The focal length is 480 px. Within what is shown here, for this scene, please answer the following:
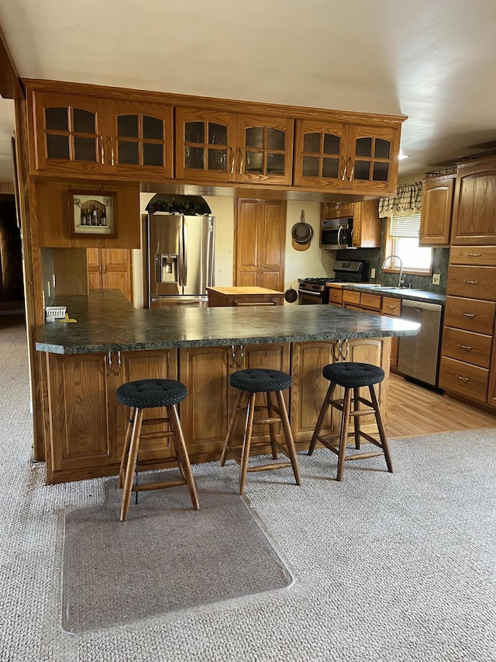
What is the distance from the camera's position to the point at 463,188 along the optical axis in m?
4.34

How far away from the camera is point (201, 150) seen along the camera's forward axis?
9.64 ft

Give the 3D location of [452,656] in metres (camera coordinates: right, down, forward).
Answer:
(0.69, 1.10, 1.62)

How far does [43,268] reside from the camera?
306cm

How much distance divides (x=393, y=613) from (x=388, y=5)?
2.29 meters

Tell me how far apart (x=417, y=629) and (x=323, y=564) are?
17.9 inches

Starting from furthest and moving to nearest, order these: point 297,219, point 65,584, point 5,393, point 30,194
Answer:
point 297,219 > point 5,393 > point 30,194 > point 65,584

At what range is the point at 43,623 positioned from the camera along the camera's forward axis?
67.9 inches

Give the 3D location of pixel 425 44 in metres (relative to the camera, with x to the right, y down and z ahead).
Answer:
(0.80, -1.29, 2.16)

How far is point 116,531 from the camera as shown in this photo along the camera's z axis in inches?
90.4

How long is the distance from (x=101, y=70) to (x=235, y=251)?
14.6 feet

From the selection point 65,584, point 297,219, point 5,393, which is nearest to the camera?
point 65,584

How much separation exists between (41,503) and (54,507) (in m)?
0.09

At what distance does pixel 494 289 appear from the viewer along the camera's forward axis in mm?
3973

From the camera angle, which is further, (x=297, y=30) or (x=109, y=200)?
(x=109, y=200)

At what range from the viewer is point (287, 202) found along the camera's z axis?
703cm

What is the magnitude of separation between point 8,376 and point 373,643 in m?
4.57

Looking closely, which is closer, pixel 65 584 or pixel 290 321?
pixel 65 584

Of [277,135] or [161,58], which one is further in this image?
[277,135]

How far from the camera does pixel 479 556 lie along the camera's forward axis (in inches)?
86.0

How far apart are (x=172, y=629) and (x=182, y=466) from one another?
0.90 metres

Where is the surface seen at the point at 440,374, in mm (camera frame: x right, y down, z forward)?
(1843, 415, 4598)

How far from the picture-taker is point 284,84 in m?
2.68
